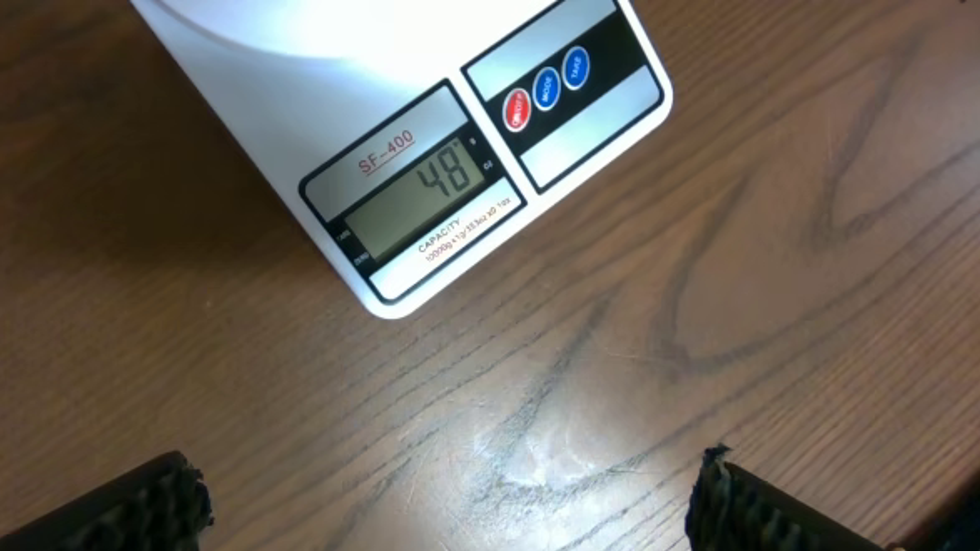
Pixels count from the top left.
The axial distance from the jaws to the scale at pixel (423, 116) is 13 cm.
The sideways and vertical offset from the gripper's axis to the scale is 1 cm to the left and 5 cm up.
